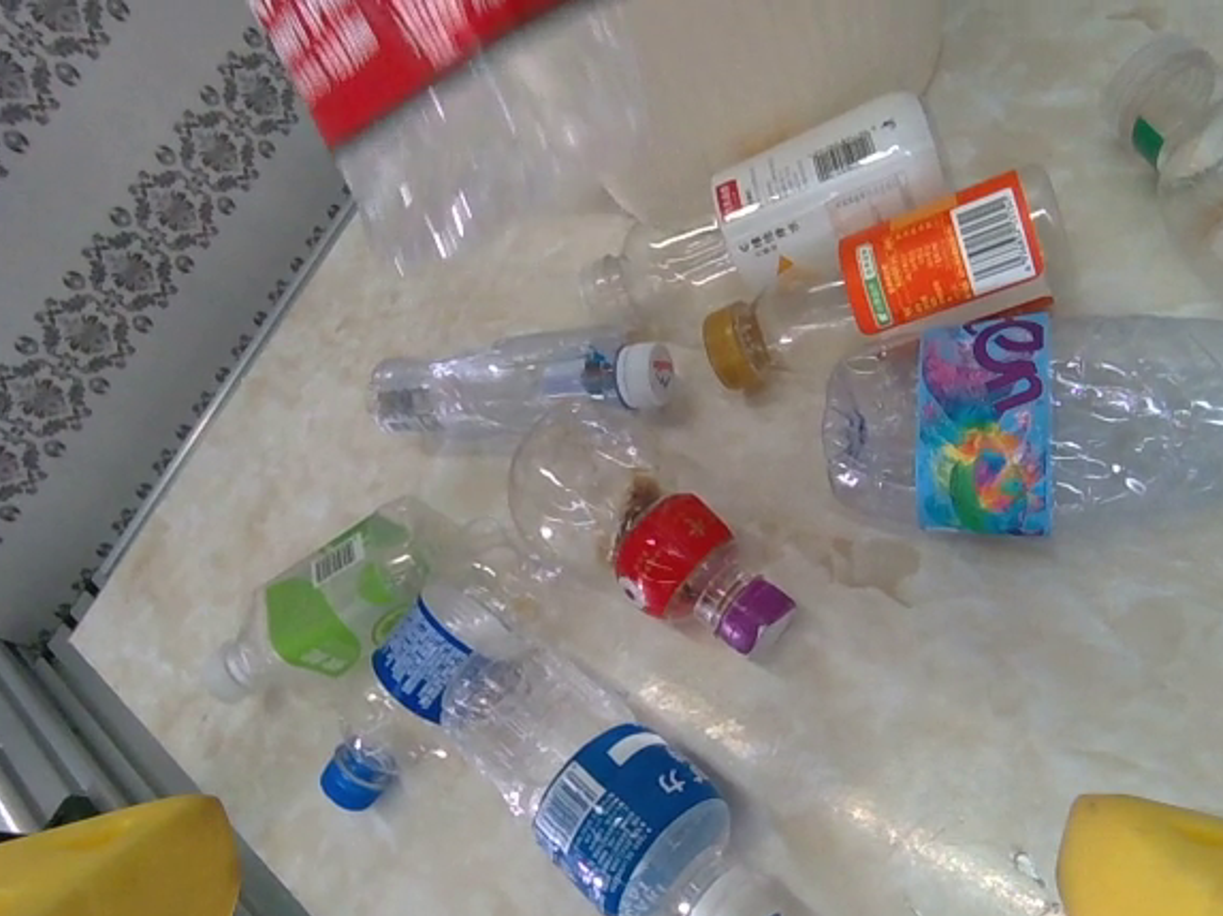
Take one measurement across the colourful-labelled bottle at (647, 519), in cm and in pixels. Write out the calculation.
True size ≈ 13.8 cm
Edge pixels: (520, 451), (788, 596)
Size in the image = √((788 − 520)² + (596 − 451)²) = 305 px
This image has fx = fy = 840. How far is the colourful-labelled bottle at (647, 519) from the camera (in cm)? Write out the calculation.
Distance from the camera = focal length × true size / size in the image = 840 × 13.8 / 305 = 38.0 cm
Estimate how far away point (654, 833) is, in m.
0.295
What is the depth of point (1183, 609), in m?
0.302
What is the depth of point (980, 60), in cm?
44.7
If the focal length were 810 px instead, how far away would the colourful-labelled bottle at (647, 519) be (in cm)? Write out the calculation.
Distance from the camera = focal length × true size / size in the image = 810 × 13.8 / 305 = 36.6 cm
